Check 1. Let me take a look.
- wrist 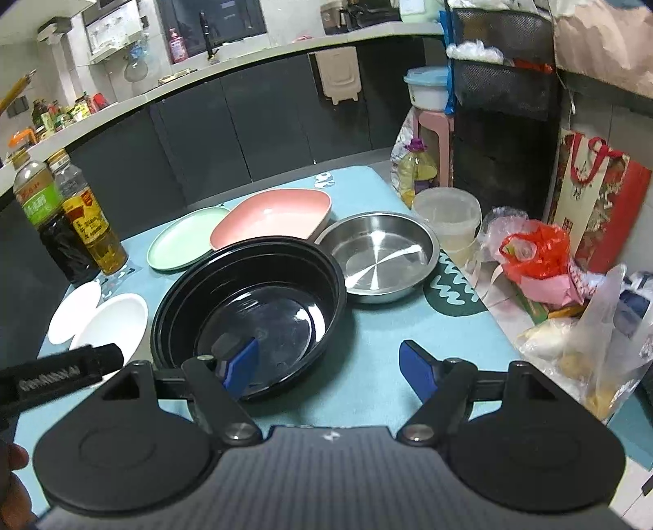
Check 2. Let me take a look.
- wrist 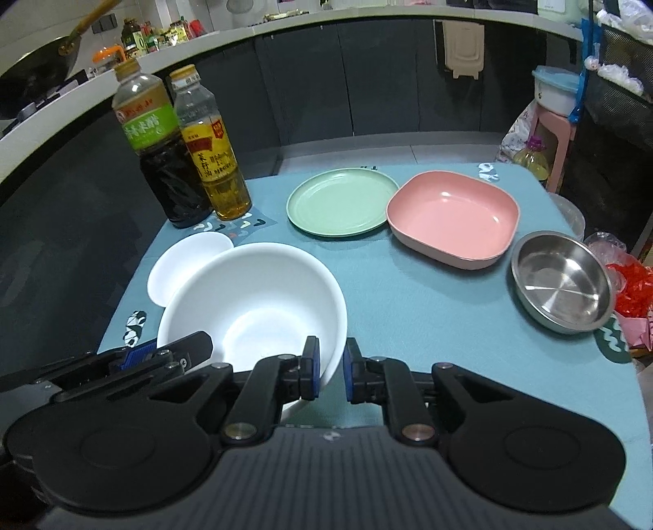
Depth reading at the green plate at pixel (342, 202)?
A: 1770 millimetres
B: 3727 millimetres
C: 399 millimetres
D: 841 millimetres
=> C
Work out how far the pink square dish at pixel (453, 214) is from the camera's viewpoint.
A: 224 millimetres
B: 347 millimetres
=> B
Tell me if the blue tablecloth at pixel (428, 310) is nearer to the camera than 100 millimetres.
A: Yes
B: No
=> B
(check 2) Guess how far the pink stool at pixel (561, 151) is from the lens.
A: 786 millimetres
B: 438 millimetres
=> A
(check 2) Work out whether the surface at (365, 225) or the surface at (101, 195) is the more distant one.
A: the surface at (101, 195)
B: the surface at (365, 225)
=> A
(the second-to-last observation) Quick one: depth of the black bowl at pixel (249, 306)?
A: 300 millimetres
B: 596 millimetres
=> A
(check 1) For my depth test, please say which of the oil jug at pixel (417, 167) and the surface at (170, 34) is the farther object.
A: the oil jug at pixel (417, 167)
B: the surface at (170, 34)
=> B
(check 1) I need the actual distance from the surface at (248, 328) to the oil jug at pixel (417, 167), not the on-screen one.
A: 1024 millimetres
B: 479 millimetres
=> A
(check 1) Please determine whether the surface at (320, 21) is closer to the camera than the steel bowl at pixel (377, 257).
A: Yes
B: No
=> B
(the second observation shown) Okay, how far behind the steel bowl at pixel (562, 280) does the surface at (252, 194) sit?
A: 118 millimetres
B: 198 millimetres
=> B
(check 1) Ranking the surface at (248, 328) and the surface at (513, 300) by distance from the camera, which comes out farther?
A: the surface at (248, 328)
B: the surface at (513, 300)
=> B
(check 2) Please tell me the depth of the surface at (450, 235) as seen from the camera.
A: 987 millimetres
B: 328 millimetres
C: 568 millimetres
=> B
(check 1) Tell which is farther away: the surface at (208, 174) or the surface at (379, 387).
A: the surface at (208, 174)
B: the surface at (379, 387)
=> A
